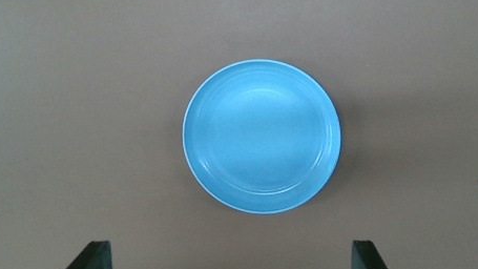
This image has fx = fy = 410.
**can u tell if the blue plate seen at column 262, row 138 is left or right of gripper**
Right

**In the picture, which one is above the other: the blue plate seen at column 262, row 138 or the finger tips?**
The blue plate seen at column 262, row 138

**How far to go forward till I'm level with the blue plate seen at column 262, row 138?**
About 36.1 cm

